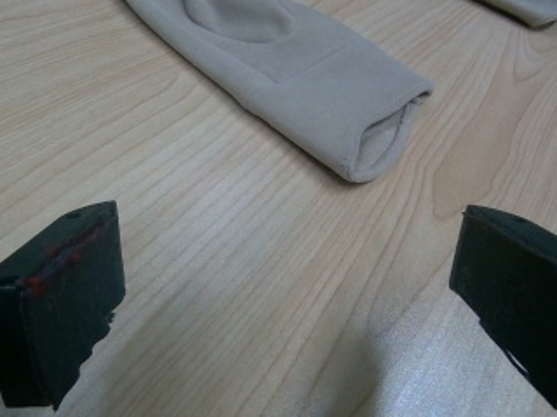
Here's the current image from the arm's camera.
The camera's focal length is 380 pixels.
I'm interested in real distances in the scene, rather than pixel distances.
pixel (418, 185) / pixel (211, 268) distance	0.092 m
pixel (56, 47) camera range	0.176 m
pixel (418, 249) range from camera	0.139 m
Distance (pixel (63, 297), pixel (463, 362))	0.112 m
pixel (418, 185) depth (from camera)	0.159 m
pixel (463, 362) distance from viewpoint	0.117 m
